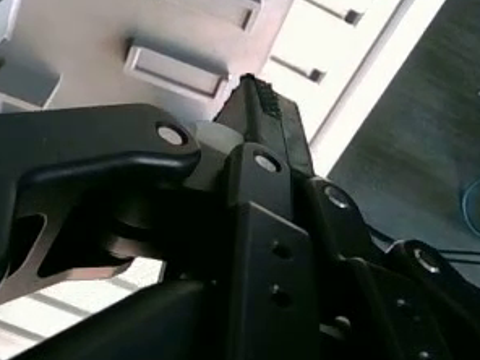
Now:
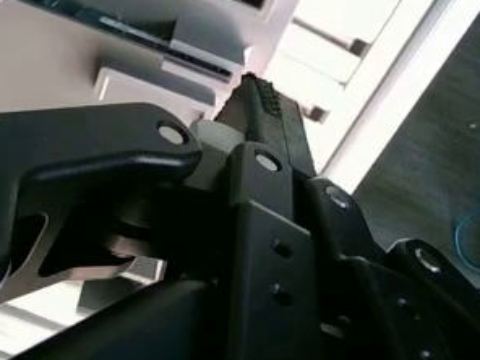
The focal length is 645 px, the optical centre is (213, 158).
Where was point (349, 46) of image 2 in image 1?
out of view
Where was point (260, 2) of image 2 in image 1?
out of view
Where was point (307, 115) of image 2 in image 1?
[342, 19]
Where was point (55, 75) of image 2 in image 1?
out of view
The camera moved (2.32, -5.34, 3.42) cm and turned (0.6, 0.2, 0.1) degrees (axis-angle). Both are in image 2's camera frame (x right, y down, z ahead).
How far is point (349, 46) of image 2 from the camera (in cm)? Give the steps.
In image 1: out of view, so can't triangulate
Estimated depth: about 31.5 cm
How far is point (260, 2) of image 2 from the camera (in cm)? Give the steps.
In image 1: out of view, so can't triangulate
Estimated depth: about 27.5 cm
